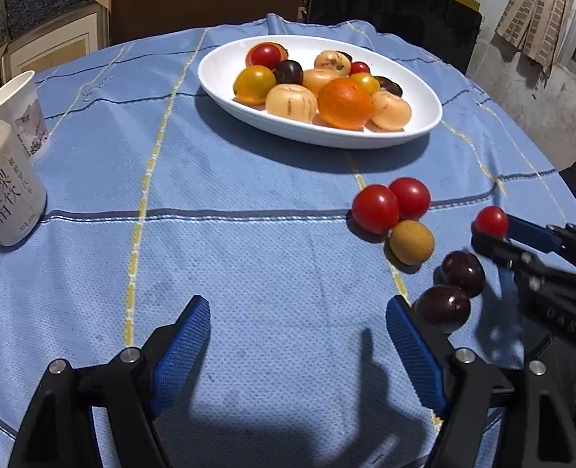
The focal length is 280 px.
For this image, determine the depth of the surface at (507, 178). In meters, please.
Answer:
Somewhere near 0.24 m.
Tell me whether the surface at (430, 320) is closer to the camera than the surface at (407, 247). True or false?
Answer:
True
Can you tell how far the surface at (414, 238) is from the camera, in meters?
Answer:
It's 0.15 m away.
Depth to the surface at (241, 296), please. In meters, please.
Answer:
About 0.14 m from the camera.
Need depth of the surface at (146, 264) from the camera. In meters, please.
Answer:
I'd say 0.15 m.
